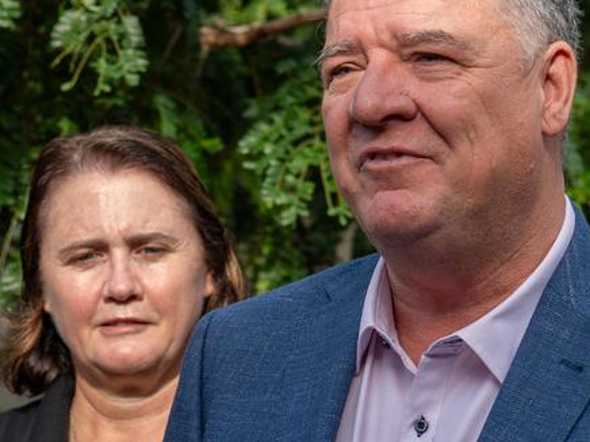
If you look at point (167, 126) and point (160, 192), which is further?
point (167, 126)

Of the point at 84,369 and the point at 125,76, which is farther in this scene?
the point at 125,76

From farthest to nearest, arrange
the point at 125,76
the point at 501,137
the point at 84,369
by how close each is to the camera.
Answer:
the point at 125,76 → the point at 84,369 → the point at 501,137

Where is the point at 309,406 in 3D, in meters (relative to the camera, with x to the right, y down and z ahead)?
(0.02, 0.27, 2.19)

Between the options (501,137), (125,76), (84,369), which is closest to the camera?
(501,137)

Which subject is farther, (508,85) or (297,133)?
(297,133)

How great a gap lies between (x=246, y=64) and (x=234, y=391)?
2.09m

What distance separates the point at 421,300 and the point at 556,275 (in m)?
0.19

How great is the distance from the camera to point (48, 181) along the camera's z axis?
3.27m

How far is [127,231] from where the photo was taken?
3131 mm

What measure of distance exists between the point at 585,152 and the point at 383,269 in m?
1.91

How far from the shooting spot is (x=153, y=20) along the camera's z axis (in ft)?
13.1

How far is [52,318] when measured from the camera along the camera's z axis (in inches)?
131

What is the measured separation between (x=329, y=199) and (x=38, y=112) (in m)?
0.81

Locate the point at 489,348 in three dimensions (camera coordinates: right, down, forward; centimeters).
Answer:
(26, 17, 209)

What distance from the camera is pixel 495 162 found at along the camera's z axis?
2062mm

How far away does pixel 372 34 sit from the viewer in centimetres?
211

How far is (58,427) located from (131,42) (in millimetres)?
1038

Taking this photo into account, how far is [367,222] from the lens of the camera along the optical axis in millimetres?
2081

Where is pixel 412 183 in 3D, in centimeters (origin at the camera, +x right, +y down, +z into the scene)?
(15, -5, 204)

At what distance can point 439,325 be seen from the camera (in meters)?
2.17

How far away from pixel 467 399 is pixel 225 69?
7.40ft

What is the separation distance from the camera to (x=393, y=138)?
2061 millimetres
